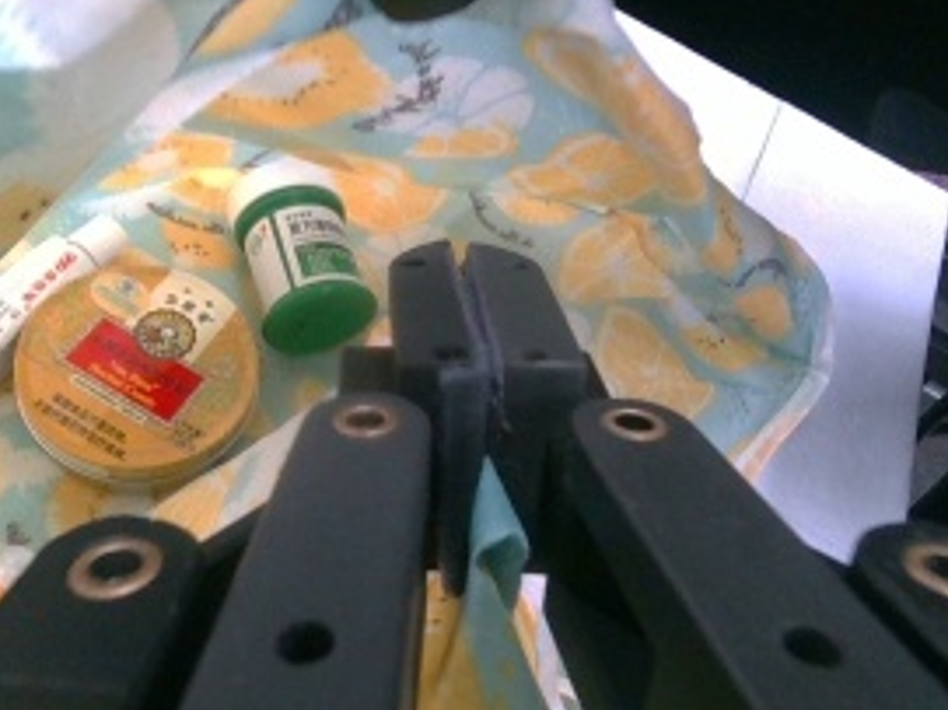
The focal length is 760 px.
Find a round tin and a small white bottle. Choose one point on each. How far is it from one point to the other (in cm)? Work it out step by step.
Round tin: at (138, 372), depth ≈ 21.6 cm
Small white bottle: at (299, 267), depth ≈ 23.3 cm
Offset across the image ≈ 5.4 cm
Depth offset = 23.3 - 21.6 = 1.7 cm
Distance = sqrt(offset across the image^2 + depth offset^2) = sqrt(5.4^2 + 1.7^2) = 5.7 cm
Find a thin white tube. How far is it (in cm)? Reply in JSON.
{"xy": [19, 313], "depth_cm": 21.4}
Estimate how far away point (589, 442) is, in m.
0.079
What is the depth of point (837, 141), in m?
0.414
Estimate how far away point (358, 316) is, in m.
0.247
